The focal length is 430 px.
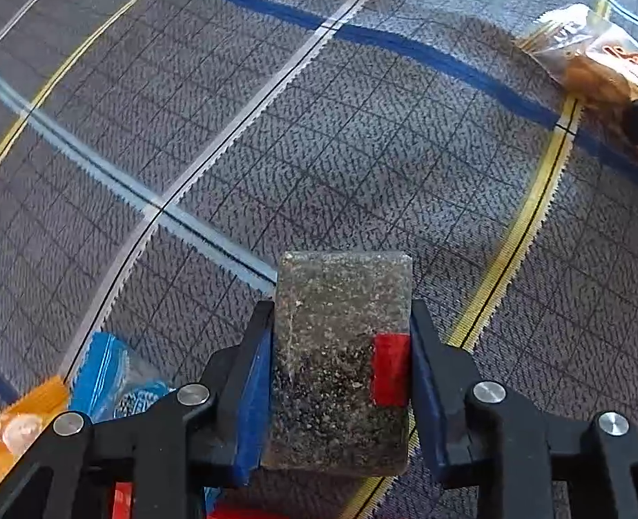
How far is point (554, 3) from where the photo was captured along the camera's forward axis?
0.504 feet

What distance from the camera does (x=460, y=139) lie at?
141 mm

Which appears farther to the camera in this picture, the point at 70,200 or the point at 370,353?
the point at 70,200

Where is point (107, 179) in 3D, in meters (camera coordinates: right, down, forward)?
(-0.085, -0.030, 0.153)

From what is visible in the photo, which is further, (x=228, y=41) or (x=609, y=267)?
(x=228, y=41)

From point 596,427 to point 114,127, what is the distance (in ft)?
0.626

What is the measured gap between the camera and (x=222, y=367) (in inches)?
3.68

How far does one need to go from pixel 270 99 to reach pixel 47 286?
11.6 cm

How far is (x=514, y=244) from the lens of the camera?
129 mm

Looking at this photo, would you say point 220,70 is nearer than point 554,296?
No

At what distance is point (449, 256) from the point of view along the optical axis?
0.131m

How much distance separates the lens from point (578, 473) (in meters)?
0.065

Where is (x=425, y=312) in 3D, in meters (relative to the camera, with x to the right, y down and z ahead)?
(0.028, 0.014, 0.111)

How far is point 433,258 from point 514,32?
10.8 centimetres

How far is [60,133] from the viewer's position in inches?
6.45

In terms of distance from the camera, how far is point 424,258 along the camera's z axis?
13.2 cm

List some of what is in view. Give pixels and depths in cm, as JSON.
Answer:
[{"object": "dark speckled snack bar", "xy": [337, 400], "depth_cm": 9.9}, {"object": "twist packet", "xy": [585, 53], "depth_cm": 12.3}, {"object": "plaid tablecloth", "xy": [276, 46], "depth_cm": 16.1}]
